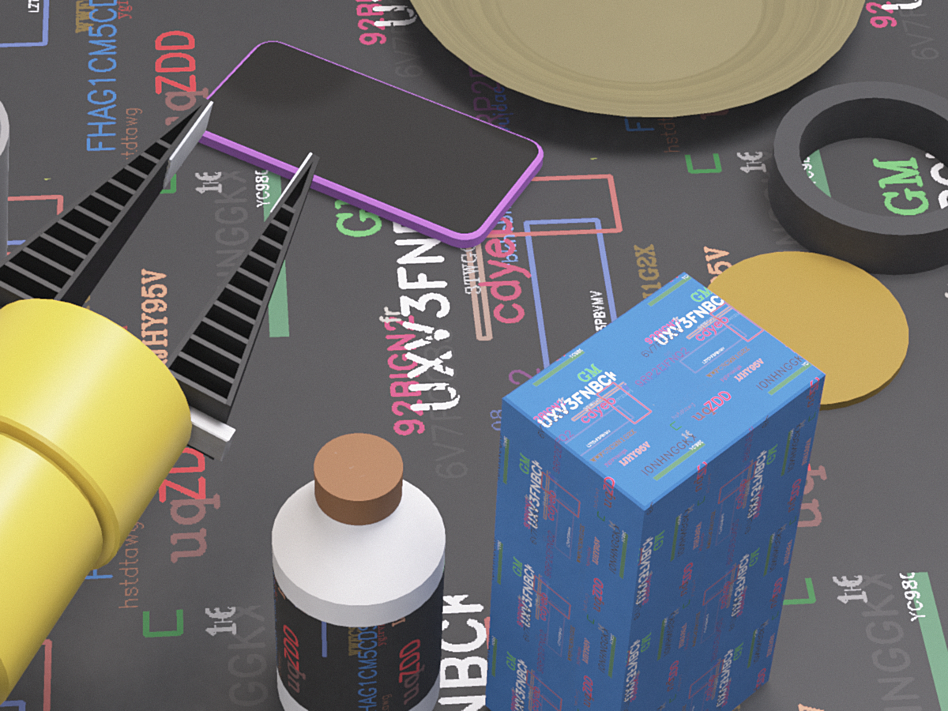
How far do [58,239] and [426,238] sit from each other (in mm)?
261

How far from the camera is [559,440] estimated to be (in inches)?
33.30

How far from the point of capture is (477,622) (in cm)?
100.8

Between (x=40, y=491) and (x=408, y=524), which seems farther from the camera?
(x=408, y=524)

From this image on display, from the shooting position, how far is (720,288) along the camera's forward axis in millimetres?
1127

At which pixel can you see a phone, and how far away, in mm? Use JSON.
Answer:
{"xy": [371, 144], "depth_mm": 1176}

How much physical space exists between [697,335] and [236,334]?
15.5 centimetres

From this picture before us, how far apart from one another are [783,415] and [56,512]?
9.22 inches

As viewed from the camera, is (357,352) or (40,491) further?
(357,352)

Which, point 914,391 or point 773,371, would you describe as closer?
point 773,371

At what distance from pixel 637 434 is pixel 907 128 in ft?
1.288

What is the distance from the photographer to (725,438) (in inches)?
33.39

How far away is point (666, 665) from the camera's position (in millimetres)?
912

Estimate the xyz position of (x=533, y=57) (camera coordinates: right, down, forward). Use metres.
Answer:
(0.027, -0.137, 1.222)

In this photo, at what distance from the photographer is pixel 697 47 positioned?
123.4cm

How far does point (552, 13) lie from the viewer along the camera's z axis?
1247 millimetres

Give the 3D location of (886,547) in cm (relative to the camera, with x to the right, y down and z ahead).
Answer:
(16.1, 7.5, 103.9)

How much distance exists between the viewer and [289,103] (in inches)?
46.93
